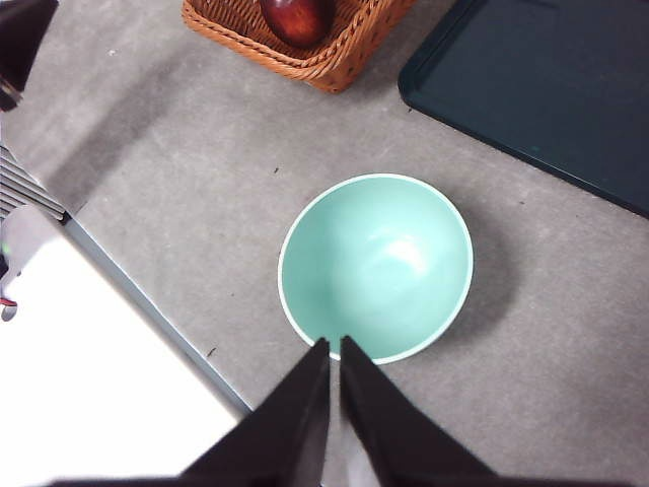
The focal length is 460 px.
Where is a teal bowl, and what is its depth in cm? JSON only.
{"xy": [375, 267], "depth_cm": 33.0}
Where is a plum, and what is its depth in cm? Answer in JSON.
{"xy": [296, 15], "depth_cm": 38.8}
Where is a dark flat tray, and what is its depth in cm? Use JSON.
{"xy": [547, 82], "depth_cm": 33.8}
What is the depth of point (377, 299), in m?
0.32
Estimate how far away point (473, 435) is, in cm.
27.3
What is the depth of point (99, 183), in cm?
46.4
